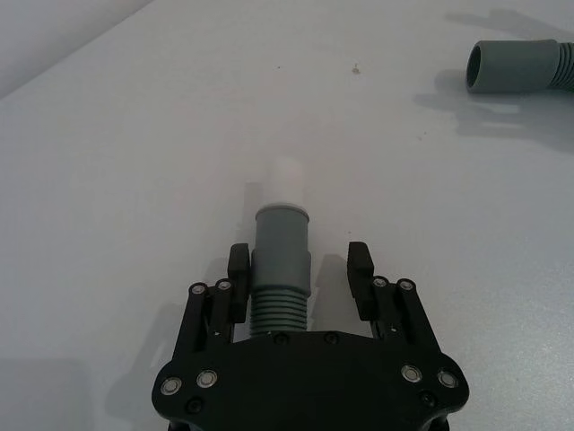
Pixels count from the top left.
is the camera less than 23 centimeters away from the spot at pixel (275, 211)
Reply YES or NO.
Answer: YES
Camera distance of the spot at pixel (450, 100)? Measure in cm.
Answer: 21.2 centimeters
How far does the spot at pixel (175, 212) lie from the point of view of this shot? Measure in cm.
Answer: 16.4 centimeters
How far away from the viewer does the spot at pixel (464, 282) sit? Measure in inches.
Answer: 6.1 inches
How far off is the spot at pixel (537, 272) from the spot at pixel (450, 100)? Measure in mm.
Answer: 110 millimeters
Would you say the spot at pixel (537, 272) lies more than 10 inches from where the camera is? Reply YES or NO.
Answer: NO
